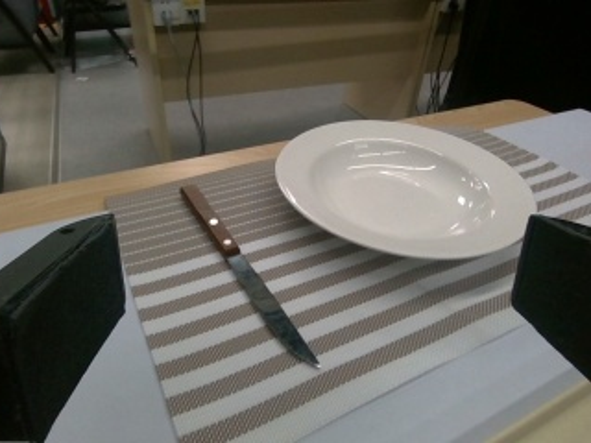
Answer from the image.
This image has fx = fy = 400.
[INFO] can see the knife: Yes.
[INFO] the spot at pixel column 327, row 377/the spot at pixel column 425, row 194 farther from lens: The spot at pixel column 425, row 194.
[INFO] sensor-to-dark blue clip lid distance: Dark blue clip lid not found.
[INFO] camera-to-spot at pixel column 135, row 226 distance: 0.325 m.
